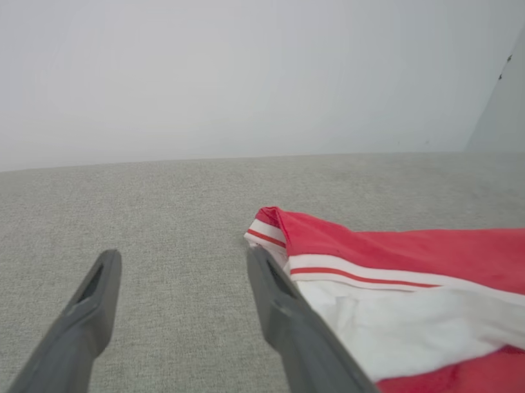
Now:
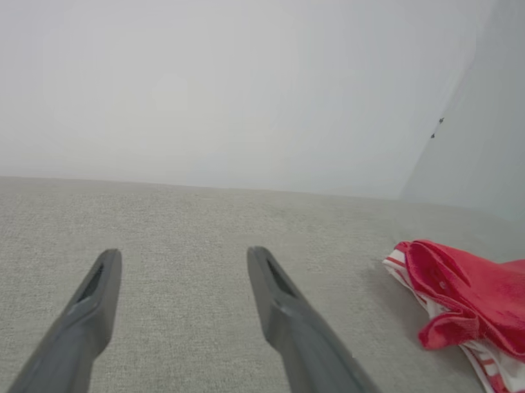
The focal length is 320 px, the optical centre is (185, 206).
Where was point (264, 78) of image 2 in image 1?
[306, 32]
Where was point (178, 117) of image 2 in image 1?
[216, 87]
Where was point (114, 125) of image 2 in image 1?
[151, 104]
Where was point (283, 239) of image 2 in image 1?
[350, 203]
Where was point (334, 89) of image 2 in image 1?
[385, 35]
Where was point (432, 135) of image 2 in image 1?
[499, 77]
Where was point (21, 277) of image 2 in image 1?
[86, 263]
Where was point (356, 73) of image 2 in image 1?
[410, 14]
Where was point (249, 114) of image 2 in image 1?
[292, 75]
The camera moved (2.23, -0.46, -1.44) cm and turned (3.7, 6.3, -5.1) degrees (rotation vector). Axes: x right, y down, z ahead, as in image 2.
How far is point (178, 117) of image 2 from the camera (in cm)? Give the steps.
Same point in image 1: (216, 87)
Lens distortion: small
Without the rotation = (216, 87) rotated by (-3.7, -6.3, 5.1) degrees = (190, 112)
Shift in x = 190 - 178 = 12 px
Pixels from centre = 190 - 185 = 5 px
Depth = (focal length × move right - pixels from centre × move ahead) / shift = (320 × 2.23 - 5 × (-1.44)) / 12 = (713.6 - (-7.2)) / 12 = 720.8 / 12 = 60.1 cm
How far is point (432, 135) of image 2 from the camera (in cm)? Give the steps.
Same point in image 1: (499, 77)
Lens distortion: too large to triangulate
Depth by eye ≈ 71.5 cm
